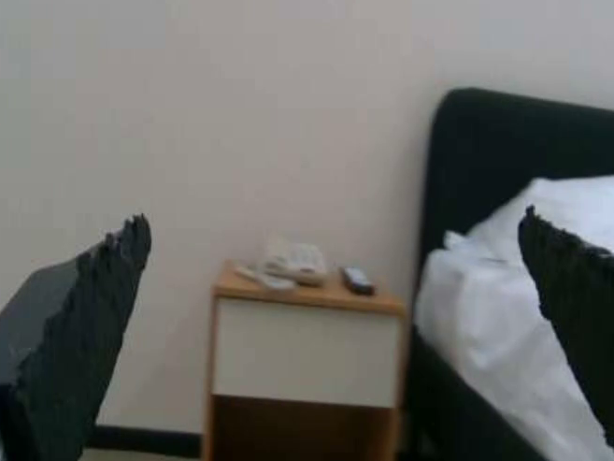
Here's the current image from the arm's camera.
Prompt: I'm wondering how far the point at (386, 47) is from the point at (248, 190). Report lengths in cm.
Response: 44.7 centimeters

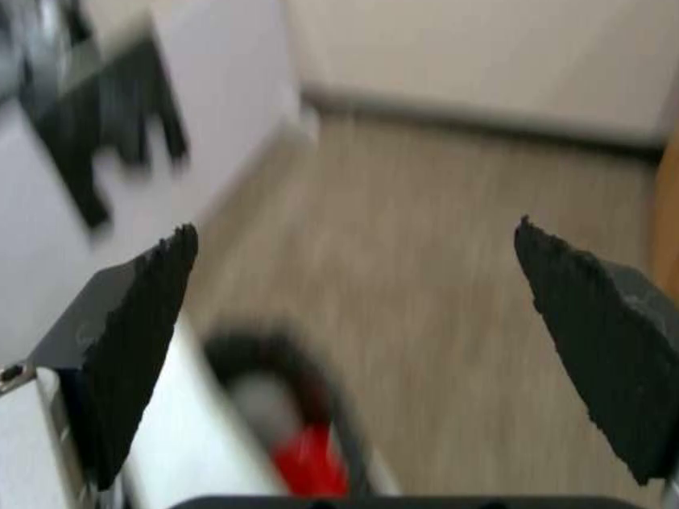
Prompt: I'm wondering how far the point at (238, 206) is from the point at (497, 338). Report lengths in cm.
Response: 76.5 centimeters

